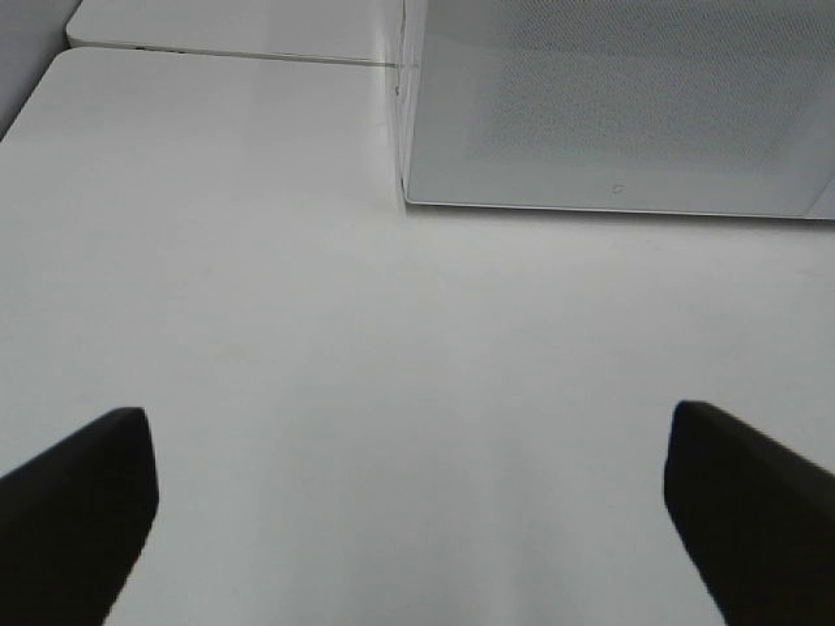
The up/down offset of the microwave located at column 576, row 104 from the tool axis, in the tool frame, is 2.9 cm up.
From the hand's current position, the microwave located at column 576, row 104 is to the right.
